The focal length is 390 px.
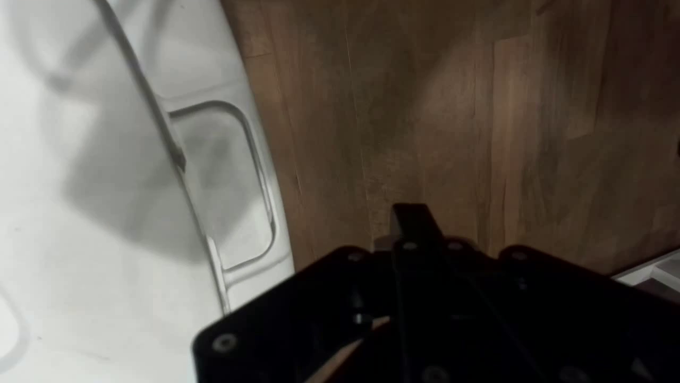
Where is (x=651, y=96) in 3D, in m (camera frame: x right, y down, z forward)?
(0.911, -0.285, 1.152)

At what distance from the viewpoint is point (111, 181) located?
0.171 meters

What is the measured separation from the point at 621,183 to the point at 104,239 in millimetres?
1484

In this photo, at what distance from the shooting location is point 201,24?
170mm

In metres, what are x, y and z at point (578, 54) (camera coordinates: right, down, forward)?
(0.607, -0.356, 1.005)

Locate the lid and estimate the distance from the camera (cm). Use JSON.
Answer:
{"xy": [107, 298], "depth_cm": 18.7}

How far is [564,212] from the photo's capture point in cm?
122.6

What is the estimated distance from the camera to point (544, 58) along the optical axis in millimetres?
976

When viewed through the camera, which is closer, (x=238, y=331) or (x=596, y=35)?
(x=238, y=331)

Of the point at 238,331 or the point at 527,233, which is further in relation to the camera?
the point at 527,233

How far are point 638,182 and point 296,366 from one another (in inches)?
61.27

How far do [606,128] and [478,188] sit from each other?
443 mm

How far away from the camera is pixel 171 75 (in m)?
0.169

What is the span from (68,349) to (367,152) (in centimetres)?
76.7

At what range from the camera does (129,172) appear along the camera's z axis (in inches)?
6.78

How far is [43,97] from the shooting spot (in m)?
0.153

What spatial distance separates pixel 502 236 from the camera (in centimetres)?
117.2

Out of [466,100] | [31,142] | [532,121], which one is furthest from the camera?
[532,121]
